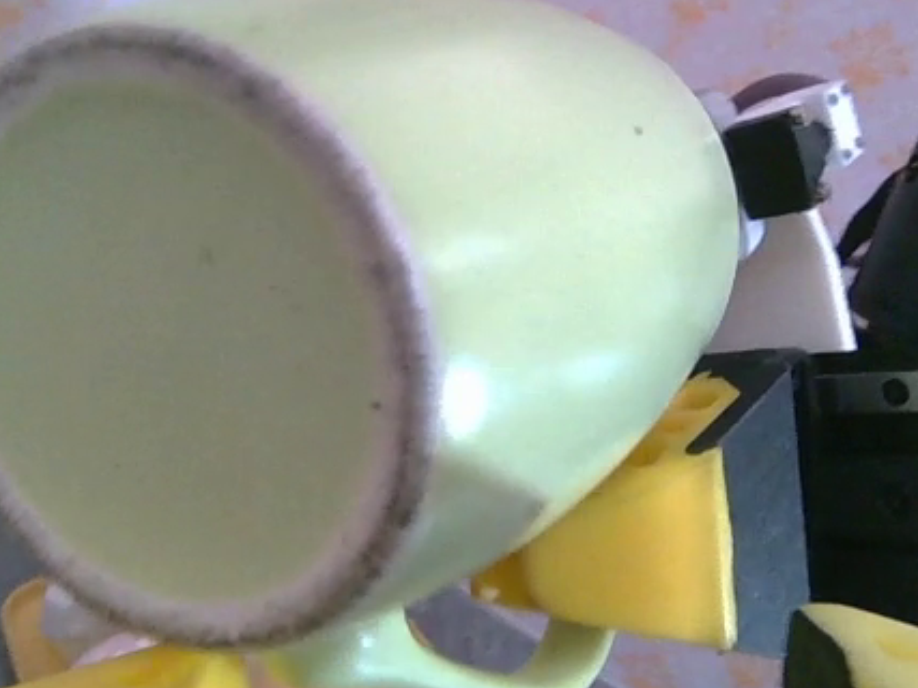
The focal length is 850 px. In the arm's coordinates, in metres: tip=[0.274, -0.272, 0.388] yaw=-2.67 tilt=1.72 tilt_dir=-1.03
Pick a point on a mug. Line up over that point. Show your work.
Mug: pixel (321, 274)
Spot straight below the gripper: (514, 652)
Offset right in the picture ≈ -0.031 m
Offset up in the picture ≈ -0.013 m (measured parallel to the ground, though from here the point appears above the landing spot)
Picture right, in the arm's axes = (cos(yaw), sin(yaw)) = (cos(-2.67), sin(-2.67)) = (-0.891, -0.454)
Picture up, in the arm's axes = (-sin(yaw), cos(yaw)) = (0.454, -0.891)
Move = offset right × picture right + offset up × picture up = -0.031 × (-0.891, -0.454) + (-0.013) × (0.454, -0.891) = (0.022, 0.026) m
Goal = tip + move = (0.274, -0.272) + (0.022, 0.026) = (0.296, -0.246) m
Length of the move = √(0.022² + 0.026²) = 0.034 m
Lined up to begin with (within 0.02 m)? 0.034 ≥ 0.02, so no
